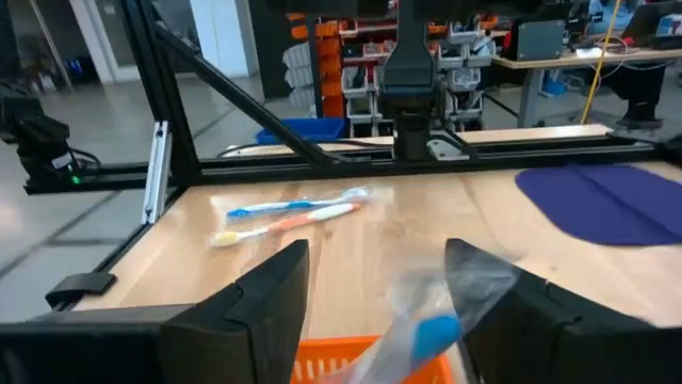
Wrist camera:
- Along the camera's depth axis, is the toothbrush at x=226, y=238 farther or closer than the orange tray at x=325, y=355?
a: farther b: closer
- a: farther
- Is the gripper located left or right of the toothbrush at x=226, y=238 in the camera view?
a: left b: right
- b: right
- quick one: in the image, would the orange tray at x=325, y=355 go down or up to get to the toothbrush at x=226, y=238?
a: down b: up
- b: up
- Is the orange tray at x=325, y=355 right or left of the gripper's fingertips from this viewpoint?
a: left b: right
- a: left
